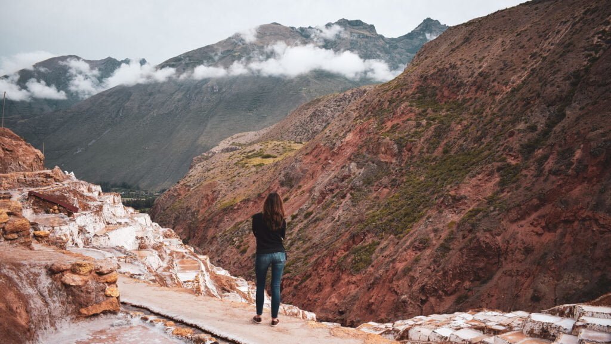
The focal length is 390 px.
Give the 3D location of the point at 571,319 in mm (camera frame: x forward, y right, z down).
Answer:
(6887, 4747, 2627)

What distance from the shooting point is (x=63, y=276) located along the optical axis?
704 centimetres

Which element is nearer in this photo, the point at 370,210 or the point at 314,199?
the point at 370,210

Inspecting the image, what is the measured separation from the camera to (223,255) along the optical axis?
154 ft

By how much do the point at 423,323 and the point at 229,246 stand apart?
4032 centimetres

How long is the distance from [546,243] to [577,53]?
56.1 feet

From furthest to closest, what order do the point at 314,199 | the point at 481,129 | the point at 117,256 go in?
the point at 314,199, the point at 481,129, the point at 117,256

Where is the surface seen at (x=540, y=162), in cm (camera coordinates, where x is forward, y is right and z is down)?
(2325, 1416, -56)

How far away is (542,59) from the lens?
32062mm

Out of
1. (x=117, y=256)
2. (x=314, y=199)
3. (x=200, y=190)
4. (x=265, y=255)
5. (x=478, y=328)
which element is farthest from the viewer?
(x=200, y=190)

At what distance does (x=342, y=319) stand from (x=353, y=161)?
2072 cm

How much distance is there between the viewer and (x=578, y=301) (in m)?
15.1

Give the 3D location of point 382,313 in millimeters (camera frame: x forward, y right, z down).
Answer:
(23391, 4687, 8559)

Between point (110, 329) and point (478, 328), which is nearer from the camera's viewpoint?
point (110, 329)

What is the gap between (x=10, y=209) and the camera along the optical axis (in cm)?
931

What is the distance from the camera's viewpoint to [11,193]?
20.3m

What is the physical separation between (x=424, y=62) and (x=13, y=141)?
46.3 metres

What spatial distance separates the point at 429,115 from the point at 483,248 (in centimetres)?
2156

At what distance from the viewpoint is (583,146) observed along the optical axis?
20953mm

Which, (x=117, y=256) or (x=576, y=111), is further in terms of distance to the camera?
(x=576, y=111)

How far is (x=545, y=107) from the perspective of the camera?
27000 mm

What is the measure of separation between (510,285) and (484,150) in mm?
12895

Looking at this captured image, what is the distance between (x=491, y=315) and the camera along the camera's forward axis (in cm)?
961
